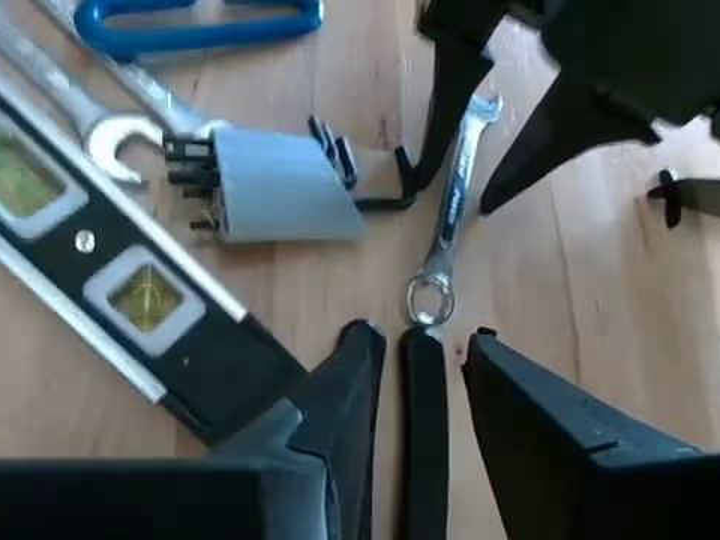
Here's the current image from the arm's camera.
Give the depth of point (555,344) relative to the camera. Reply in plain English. Looks like 22.5cm.
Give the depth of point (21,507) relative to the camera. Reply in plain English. Looks like 3.7cm.
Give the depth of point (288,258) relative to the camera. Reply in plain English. Looks like 18.9cm.
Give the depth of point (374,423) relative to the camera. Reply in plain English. Looks like 17.5cm.
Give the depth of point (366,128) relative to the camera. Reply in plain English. Looks like 22.2cm.
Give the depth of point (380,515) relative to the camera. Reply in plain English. Looks like 17.0cm.
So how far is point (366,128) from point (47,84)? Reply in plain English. Straight line: 12.3cm.
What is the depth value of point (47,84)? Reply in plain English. Approximately 17.5cm.
